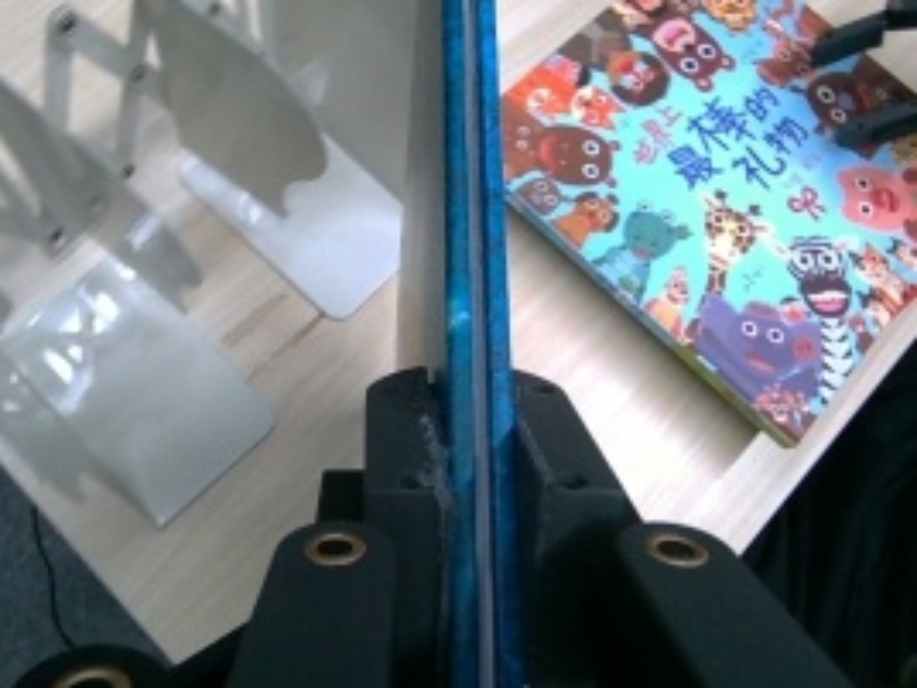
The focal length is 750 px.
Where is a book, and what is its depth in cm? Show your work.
Location: (764, 237)
Endpoints: (577, 35), (899, 312)
Apparent span = √((899 − 577)² + (312 − 35)²) = 425 px
Actual span ≈ 25.6 cm
Depth = focal length × actual span / apparent span = 750 × 25.6 / 425 = 45.2 cm
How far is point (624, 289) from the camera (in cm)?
41.5
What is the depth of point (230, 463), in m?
0.398
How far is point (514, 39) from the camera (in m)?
0.499
